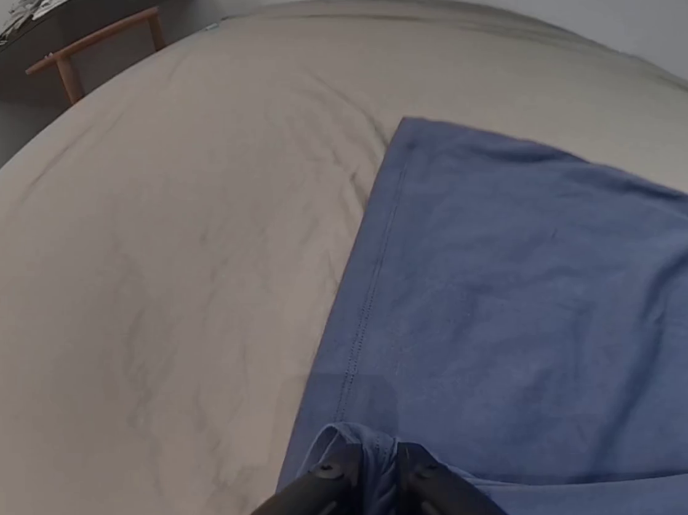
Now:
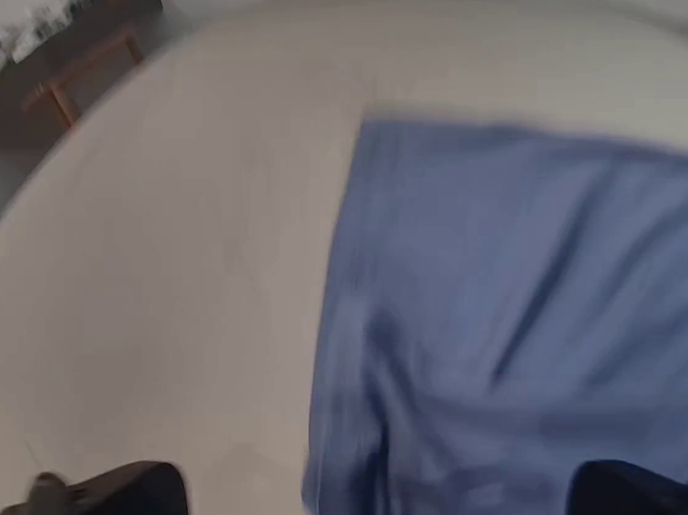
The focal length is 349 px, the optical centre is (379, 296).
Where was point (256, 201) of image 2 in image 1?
[182, 316]
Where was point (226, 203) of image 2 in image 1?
[146, 304]
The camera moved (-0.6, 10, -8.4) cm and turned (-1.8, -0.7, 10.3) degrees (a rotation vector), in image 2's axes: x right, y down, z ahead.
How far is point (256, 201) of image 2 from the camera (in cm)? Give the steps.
Match in image 1: (182, 316)
Lens distortion: too large to triangulate
Depth by eye ≈ 25.9 cm
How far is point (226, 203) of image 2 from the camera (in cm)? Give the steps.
Match in image 1: (146, 304)
Lens distortion: too large to triangulate
Depth by eye ≈ 26.3 cm
